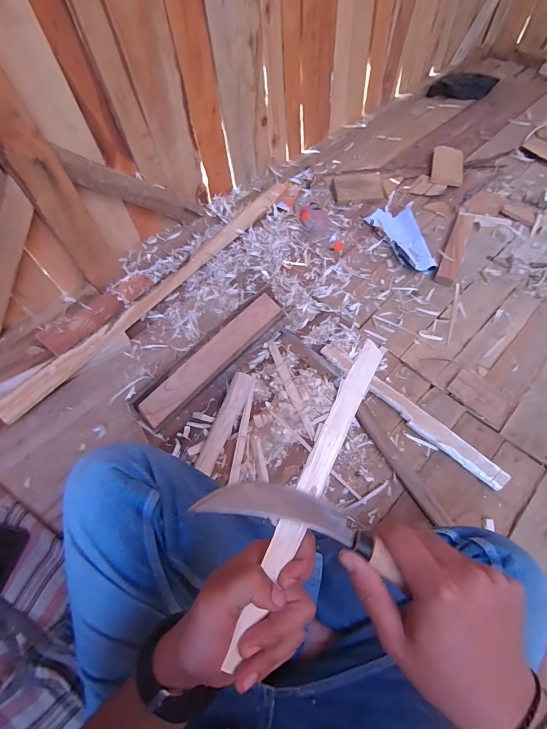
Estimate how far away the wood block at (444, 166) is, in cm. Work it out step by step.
Endpoints: (446, 146), (446, 186)
Physical size ≈ 13.3 cm
Size in pixels = 186 − 146 = 40 px
Focal length ≈ 350 px
Depth = focal length × physical size ÷ size in pixels = 350 × 13.3 ÷ 40 = 116.4 cm
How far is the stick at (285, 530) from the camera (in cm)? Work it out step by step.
Endpoints: (373, 341), (228, 672)
Physical size ≈ 27.5 cm
Size in pixels = √((373 − 228)² + (672 − 341)²) = 361 px
Depth = focal length × physical size ÷ size in pixels = 350 × 27.5 ÷ 361 = 26.7 cm
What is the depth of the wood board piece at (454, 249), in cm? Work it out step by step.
Endpoints: (466, 213), (442, 285)
Physical size ≈ 21.2 cm
Size in pixels = √((466 − 442)² + (285 − 213)²) = 76 px
Depth = focal length × physical size ÷ size in pixels = 350 × 21.2 ÷ 76 = 97.6 cm
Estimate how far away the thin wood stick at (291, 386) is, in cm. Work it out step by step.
Endpoints: (269, 342), (314, 440)
Physical size ≈ 24.1 cm
Size in pixels = √((314 − 269)² + (440 − 342)²) = 108 px
Depth = focal length × physical size ÷ size in pixels = 350 × 24.1 ÷ 108 = 78.1 cm
